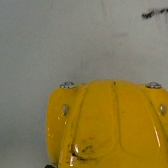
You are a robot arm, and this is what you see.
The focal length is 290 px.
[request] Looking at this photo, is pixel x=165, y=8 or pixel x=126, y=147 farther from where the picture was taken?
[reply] pixel x=165, y=8
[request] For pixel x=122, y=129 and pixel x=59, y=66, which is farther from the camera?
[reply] pixel x=59, y=66
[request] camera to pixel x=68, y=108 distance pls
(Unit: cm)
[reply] 9.4 centimeters
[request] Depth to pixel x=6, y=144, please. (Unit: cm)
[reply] 11.1 centimeters
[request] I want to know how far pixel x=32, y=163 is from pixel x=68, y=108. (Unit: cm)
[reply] 3.2 centimeters
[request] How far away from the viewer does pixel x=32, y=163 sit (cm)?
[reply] 10.9 centimeters
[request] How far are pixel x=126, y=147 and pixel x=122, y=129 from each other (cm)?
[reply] 0.6 centimeters
